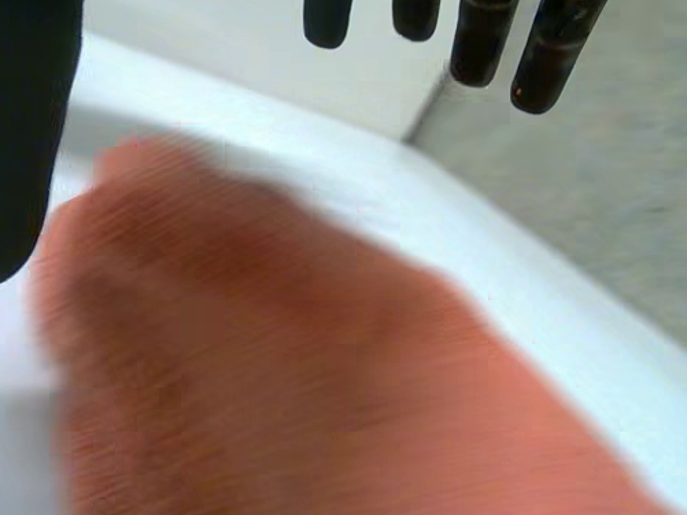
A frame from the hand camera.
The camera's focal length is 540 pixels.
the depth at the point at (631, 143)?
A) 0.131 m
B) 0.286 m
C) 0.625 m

C)

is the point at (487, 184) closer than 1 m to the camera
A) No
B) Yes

B)

